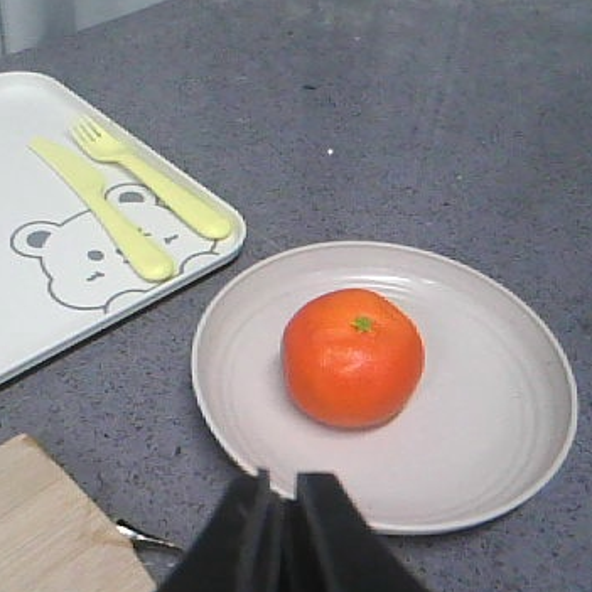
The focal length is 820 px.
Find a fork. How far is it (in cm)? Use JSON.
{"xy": [102, 145], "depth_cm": 57.9}
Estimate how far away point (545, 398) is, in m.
0.438
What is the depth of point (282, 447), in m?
0.417
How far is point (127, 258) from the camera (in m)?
0.502
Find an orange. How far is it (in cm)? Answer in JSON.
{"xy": [353, 355], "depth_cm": 39.3}
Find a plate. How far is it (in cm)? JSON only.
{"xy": [484, 432], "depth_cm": 43.3}
